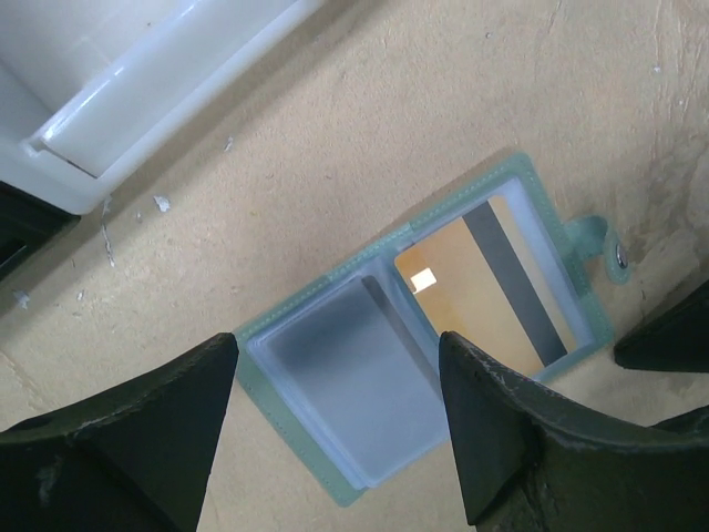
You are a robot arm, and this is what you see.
> Which word, left or right, makes 'the orange-tan credit card near [470, 293] is not to the ___ of the gripper' true from the camera's view?
Left
> If the orange-tan credit card near [470, 293] gets towed away from the middle of the image, which side goes last, left or right?
Left
